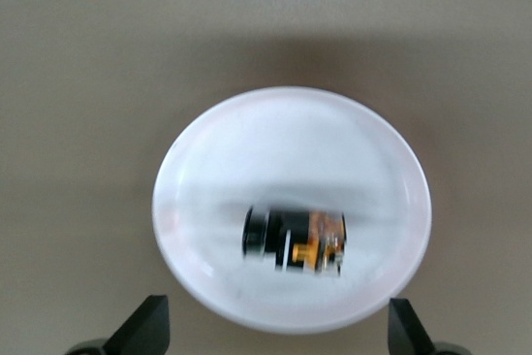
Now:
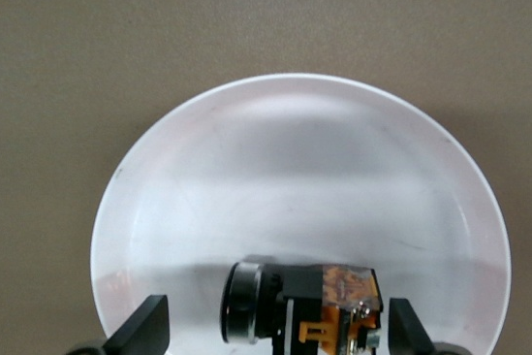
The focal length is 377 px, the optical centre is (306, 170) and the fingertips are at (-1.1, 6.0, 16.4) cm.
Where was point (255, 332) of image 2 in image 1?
[264, 250]
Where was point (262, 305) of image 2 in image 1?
[269, 234]
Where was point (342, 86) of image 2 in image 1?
[330, 98]
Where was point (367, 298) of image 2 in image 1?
[337, 232]
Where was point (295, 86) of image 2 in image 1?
[297, 95]
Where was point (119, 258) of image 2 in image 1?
[171, 200]
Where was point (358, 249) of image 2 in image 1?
[333, 200]
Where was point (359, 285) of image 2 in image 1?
[332, 225]
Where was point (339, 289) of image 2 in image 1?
[319, 227]
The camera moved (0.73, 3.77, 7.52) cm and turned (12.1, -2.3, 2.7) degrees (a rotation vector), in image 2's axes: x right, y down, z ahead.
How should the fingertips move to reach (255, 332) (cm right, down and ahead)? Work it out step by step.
In image 1: (264, 250)
Lens distortion: small
Without the rotation = (264, 250) rotated by (-12.1, 2.3, -2.7) degrees = (283, 340)
Shift in x = 283 - 255 = 28 px
Pixels from centre = 283 - 306 = -23 px
Depth = (focal length * move right - pixels from centre * move ahead) / shift = (377 * 0.73 - (-23) * 7.52) / 28 = (275.21 - (-172.96)) / 28 = 448.17 / 28 = 16.0 cm
Right of the camera = (x - centre x) * depth / focal length = (255 - 306) * 16.0 / 377 = -2.2 cm
Down from the camera = (y - centre y) * depth / focal length = (332 - 170) * 16.0 / 377 = 6.9 cm
From the fingertips = (right, down, depth) - fingertips = (-2.2, 6.9, 16.0) - (-1.1, 6.0, 16.4) = (-1.1, 0.9, -0.4) cm
Would the fingertips close on that exact spot? yes
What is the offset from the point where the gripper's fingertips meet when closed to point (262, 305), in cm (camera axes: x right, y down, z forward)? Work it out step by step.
In image 1: (269, 234)
Lens distortion: small
Without the rotation = (269, 234) rotated by (-12.1, 2.3, -2.7) degrees = (288, 321)
Shift in x = 288 - 262 = 26 px
Pixels from centre = 288 - 306 = -18 px
Depth = (focal length * move right - pixels from centre * move ahead) / shift = (377 * 0.73 - (-18) * 7.52) / 26 = (275.21 - (-135.36)) / 26 = 410.57 / 26 = 15.8 cm
Right of the camera = (x - centre x) * depth / focal length = (262 - 306) * 15.8 / 377 = -1.8 cm
Down from the camera = (y - centre y) * depth / focal length = (305 - 170) * 15.8 / 377 = 5.7 cm
From the fingertips = (right, down, depth) - fingertips = (-1.8, 5.7, 15.8) - (-1.1, 6.0, 16.4) = (-0.7, -0.3, -0.6) cm
Would the fingertips close on that exact spot? yes
